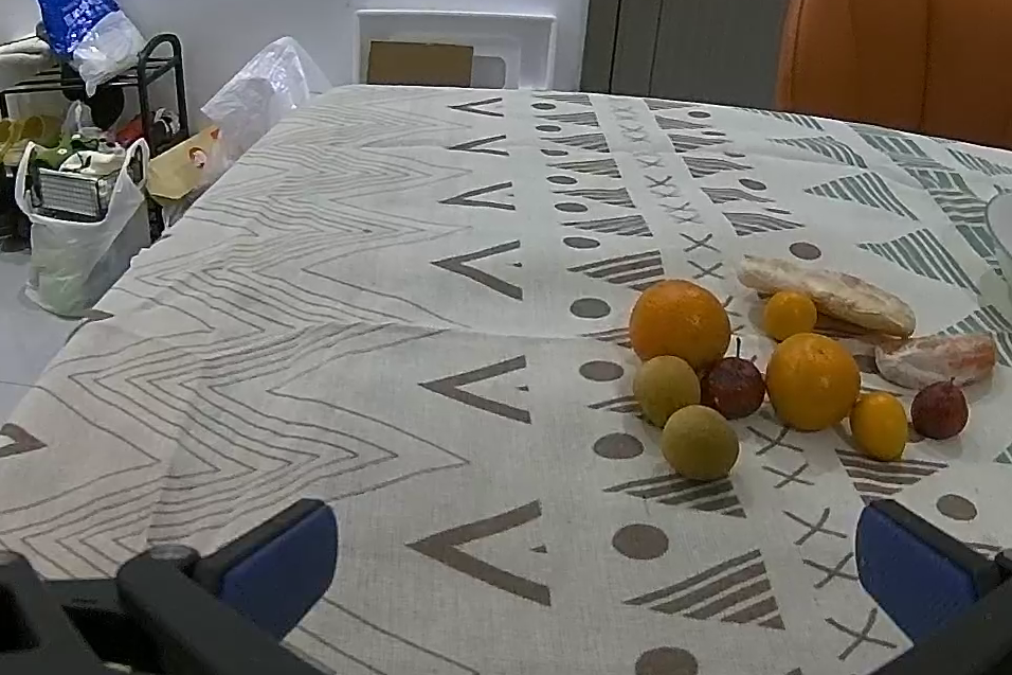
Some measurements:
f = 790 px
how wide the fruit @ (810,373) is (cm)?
3.6 centimeters

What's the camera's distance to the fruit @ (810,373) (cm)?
29.4 centimeters

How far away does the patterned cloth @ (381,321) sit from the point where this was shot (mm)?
331 millimeters

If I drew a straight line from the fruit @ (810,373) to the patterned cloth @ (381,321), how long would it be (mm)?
180 millimeters

